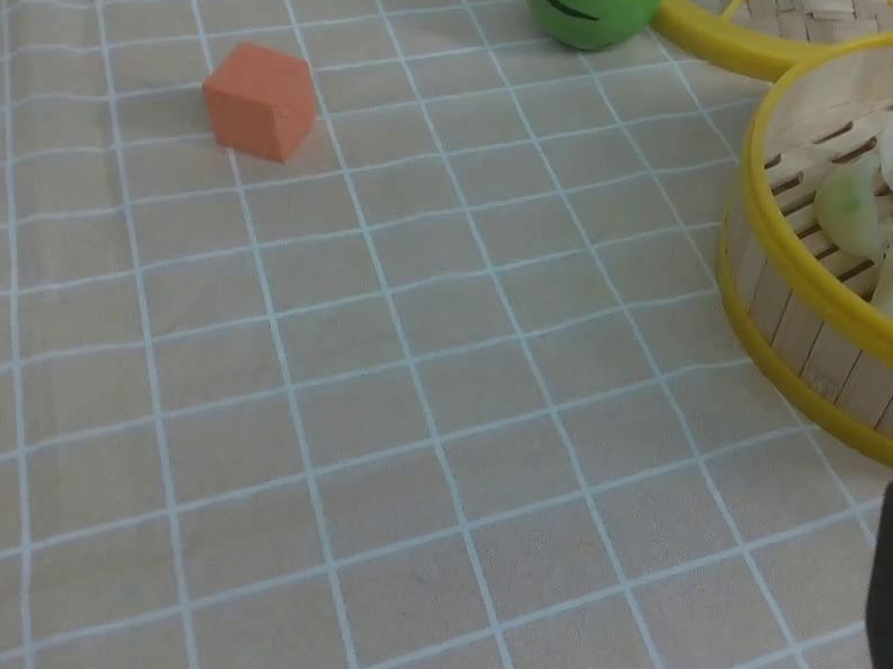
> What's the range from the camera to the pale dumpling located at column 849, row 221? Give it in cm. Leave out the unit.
45.0
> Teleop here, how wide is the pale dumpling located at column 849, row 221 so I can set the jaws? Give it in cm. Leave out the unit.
2.6
